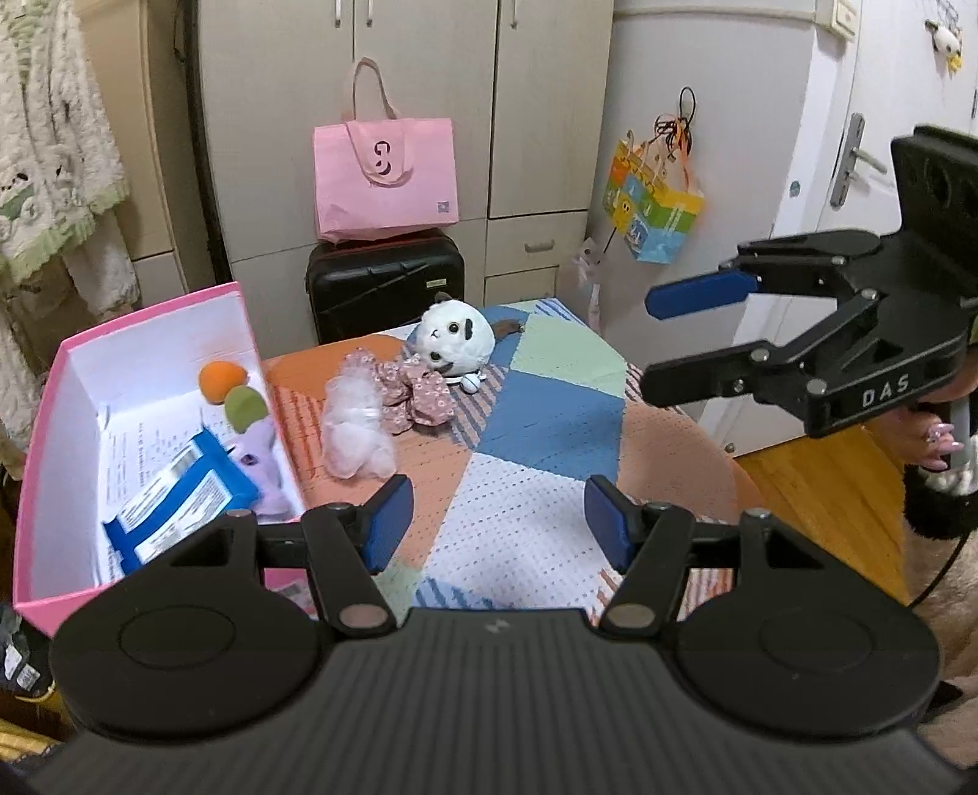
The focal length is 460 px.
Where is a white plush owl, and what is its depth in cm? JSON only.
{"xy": [453, 337], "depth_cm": 42.0}
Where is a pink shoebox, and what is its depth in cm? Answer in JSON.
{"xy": [123, 401], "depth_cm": 35.5}
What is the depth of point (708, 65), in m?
0.746
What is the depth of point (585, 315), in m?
1.370
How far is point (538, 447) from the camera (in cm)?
39.2
